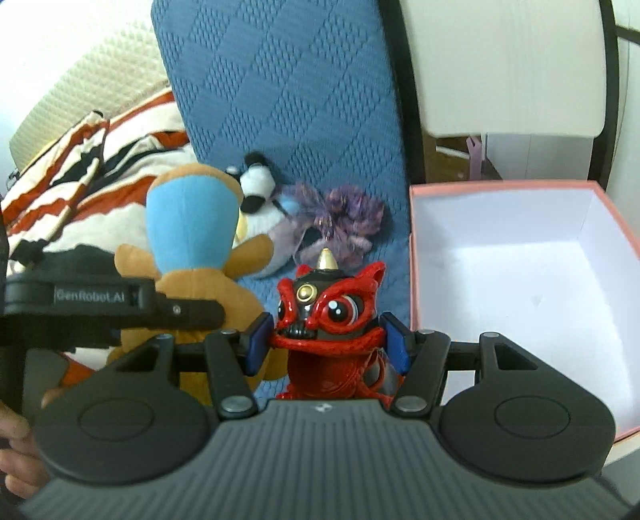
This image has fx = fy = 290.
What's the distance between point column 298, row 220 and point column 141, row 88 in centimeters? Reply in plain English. Straight-line distance, point column 298, row 220 to point column 141, row 88: 96.7 cm.
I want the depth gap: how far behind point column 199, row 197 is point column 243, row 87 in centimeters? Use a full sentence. The offset in depth of point column 243, row 87 relative to point column 199, row 197 is 16.1 cm.
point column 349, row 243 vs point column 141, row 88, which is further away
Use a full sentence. Depth comparison of point column 349, row 243 and point column 141, row 88: the farther is point column 141, row 88.
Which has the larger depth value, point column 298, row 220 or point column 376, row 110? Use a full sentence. Checking point column 298, row 220 against point column 376, row 110, the farther from the camera turns out to be point column 298, row 220.
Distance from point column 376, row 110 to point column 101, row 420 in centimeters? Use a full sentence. Point column 376, row 110 lies at a distance from point column 101, row 420 of about 40.4 cm.
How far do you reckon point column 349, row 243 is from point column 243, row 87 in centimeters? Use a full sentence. The distance separating point column 349, row 243 and point column 243, row 87 is roughly 28.3 cm.
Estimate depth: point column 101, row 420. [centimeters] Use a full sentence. Along the camera's viewing axis, point column 101, row 420 is 4.3 cm out.
